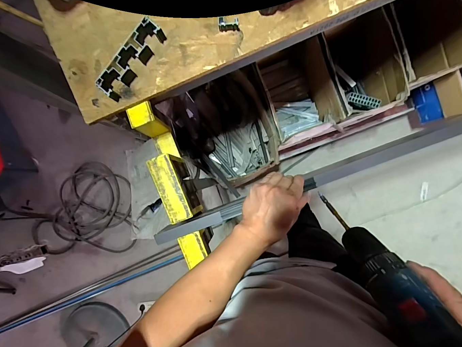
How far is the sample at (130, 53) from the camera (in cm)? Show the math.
Edges: (158, 25), (104, 94)
Actual size ~ 14.3 cm
Apparent size = sqrt((158 - 104)**2 + (94 - 25)**2) = 88 px
Focal length ~ 240 px
Distance = focal length * actual size / apparent size = 240 * 14.3 / 88 = 39.0 cm
